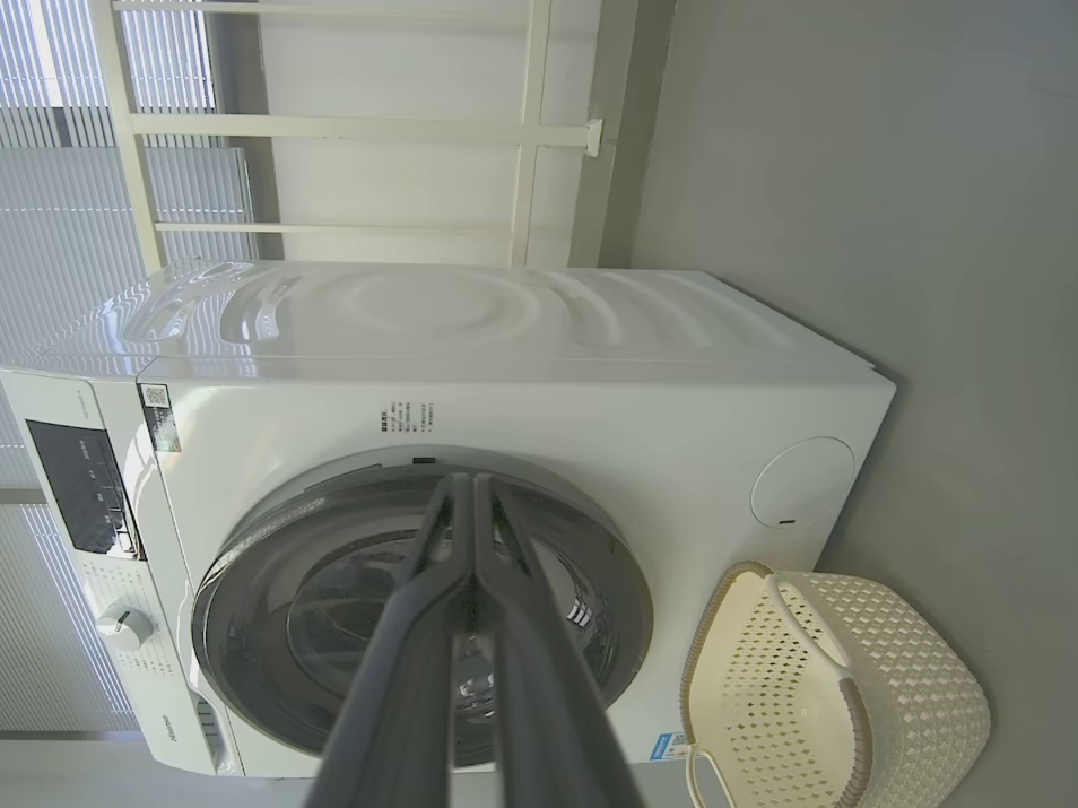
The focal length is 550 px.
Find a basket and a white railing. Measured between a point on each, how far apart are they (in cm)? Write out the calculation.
Basket: pixel (780, 674), depth: about 62.7 cm
White railing: pixel (524, 133), depth: about 106.2 cm
Gap across the image: about 86.3 cm
Depth gap = 106.2 - 62.7 = 43.5 cm
Distance = sqrt(gap across the image^2 + depth gap^2) = sqrt(86.3^2 + 43.5^2) = 96.6 cm
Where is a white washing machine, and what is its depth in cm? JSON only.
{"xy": [253, 414], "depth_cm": 46.7}
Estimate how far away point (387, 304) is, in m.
0.625
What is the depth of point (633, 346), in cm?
53.8
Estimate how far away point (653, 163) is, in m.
1.015
